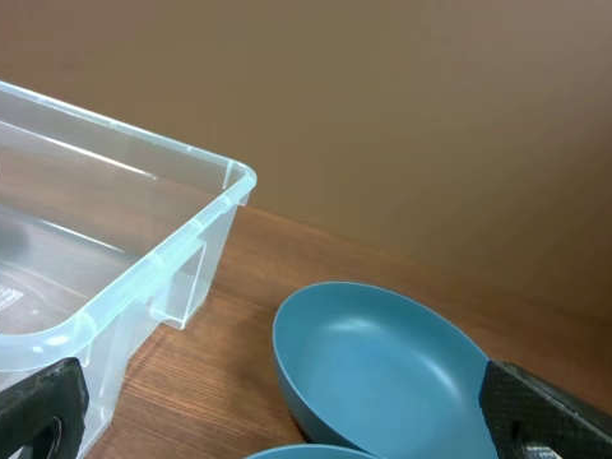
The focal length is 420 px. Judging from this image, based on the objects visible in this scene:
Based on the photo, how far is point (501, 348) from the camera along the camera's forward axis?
1.592ft

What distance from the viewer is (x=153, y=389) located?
0.985 feet

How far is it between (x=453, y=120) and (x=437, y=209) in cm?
12.6

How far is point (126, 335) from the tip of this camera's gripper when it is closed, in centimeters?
17.9

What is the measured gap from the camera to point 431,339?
16.20 inches

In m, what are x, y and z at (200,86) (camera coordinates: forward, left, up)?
(0.572, 0.147, 0.201)

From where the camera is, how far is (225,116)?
0.58 m

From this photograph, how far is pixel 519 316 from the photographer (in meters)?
0.57

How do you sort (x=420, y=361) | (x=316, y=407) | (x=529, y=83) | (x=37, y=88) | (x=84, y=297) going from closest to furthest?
(x=316, y=407) → (x=84, y=297) → (x=420, y=361) → (x=529, y=83) → (x=37, y=88)

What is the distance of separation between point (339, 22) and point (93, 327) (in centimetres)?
47.7

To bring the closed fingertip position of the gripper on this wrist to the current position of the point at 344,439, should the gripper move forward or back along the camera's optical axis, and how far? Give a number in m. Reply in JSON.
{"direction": "forward", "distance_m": 0.166}

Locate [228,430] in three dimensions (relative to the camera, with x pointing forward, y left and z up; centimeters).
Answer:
(28.9, 5.4, -14.1)

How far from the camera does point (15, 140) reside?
0.41 meters

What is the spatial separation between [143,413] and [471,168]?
49.1cm

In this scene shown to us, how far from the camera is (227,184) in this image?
381mm

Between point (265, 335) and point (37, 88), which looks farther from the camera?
point (37, 88)

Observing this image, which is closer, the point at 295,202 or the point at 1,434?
the point at 1,434

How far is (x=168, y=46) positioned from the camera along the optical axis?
1.828 ft

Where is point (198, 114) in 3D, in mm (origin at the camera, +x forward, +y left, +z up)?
(589, 155, 166)

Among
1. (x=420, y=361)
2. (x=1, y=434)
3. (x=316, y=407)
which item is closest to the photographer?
(x=1, y=434)

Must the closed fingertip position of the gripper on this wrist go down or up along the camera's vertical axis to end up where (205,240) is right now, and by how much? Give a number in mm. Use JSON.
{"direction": "up", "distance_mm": 26}

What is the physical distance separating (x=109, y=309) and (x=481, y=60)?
513 millimetres

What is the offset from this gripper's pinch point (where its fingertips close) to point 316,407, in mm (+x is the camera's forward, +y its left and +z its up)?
(232, -11, -106)

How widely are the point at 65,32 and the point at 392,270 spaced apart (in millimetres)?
570

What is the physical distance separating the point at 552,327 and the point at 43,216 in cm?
65.0

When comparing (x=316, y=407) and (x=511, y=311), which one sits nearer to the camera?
(x=316, y=407)

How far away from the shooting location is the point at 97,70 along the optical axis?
0.58 m
